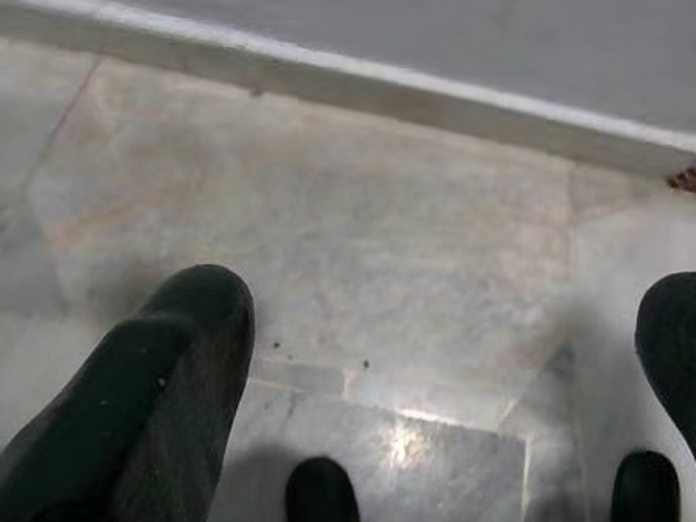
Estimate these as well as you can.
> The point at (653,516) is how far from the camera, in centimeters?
64.7 centimeters
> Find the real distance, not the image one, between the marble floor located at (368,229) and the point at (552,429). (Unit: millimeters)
296 millimeters
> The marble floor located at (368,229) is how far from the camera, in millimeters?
726 millimeters
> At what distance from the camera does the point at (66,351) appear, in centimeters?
69.1 centimeters
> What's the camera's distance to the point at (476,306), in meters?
0.712 meters
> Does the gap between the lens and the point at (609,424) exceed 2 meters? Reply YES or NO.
NO
